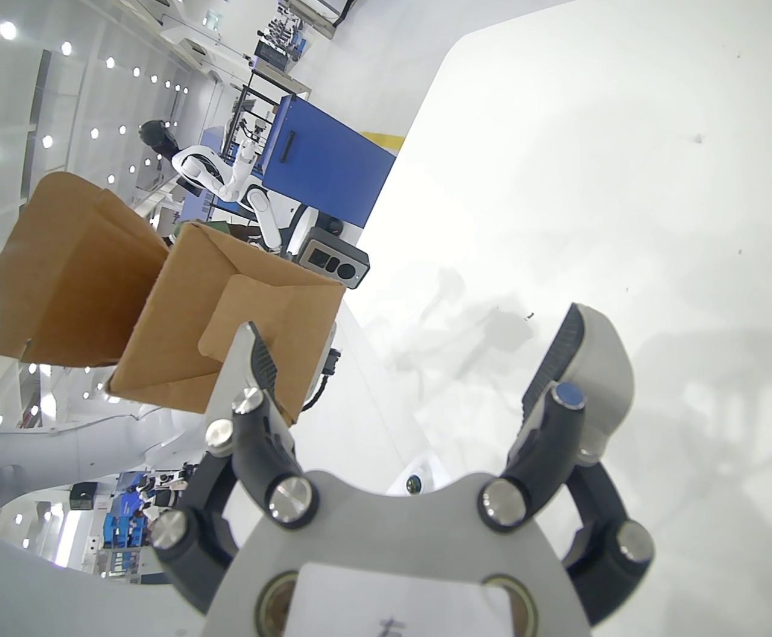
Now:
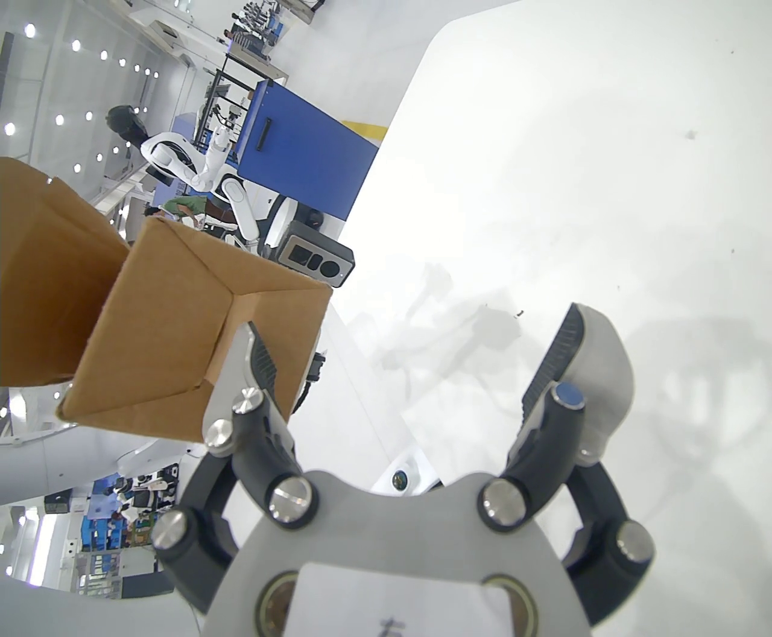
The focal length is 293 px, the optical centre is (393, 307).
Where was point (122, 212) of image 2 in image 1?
[152, 221]
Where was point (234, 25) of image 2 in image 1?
[259, 42]
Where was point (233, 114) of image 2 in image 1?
[258, 128]
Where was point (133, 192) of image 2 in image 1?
[163, 202]
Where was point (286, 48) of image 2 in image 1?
[309, 63]
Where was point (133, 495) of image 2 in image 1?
[155, 494]
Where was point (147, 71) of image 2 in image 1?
[177, 87]
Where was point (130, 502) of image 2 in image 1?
[152, 500]
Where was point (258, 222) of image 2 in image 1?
[280, 230]
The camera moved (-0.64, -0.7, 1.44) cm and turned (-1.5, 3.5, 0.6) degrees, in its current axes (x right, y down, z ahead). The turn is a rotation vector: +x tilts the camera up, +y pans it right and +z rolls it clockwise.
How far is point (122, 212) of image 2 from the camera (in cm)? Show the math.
In image 1: (152, 221)
Lens distortion: too large to triangulate
Depth ≈ 479.0 cm
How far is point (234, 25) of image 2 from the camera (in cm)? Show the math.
In image 1: (259, 42)
Lens distortion: too large to triangulate
Depth ≈ 433.7 cm
